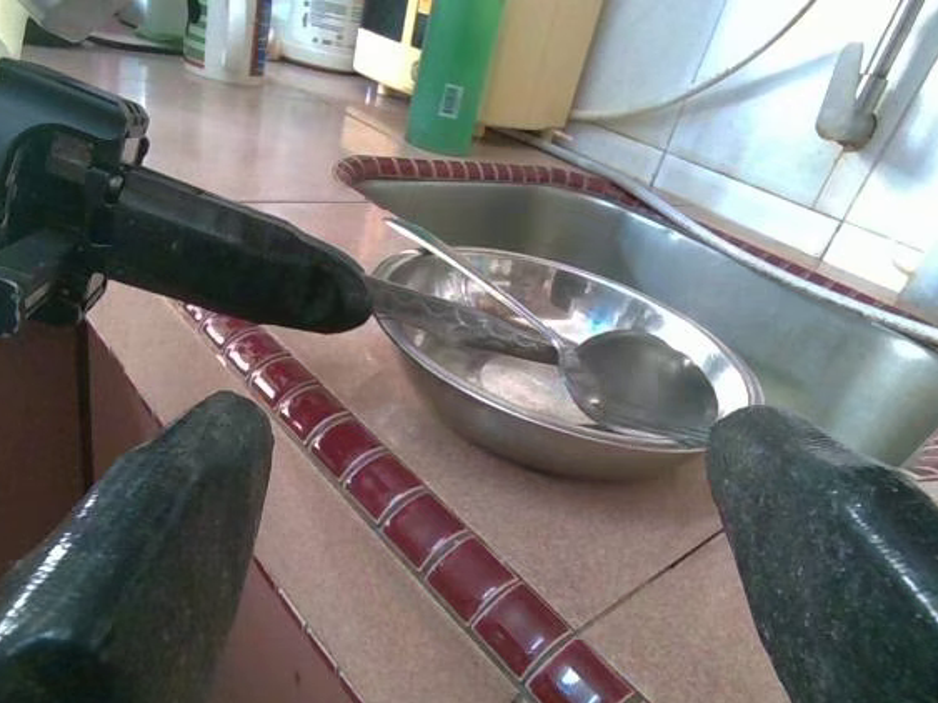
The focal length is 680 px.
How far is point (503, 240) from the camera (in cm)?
64.4
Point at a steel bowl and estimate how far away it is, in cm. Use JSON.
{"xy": [508, 403], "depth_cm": 20.3}
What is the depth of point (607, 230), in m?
0.650
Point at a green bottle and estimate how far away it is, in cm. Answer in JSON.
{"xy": [462, 32], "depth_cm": 54.6}
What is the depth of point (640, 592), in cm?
18.3
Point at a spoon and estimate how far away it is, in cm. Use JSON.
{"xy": [628, 378], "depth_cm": 25.7}
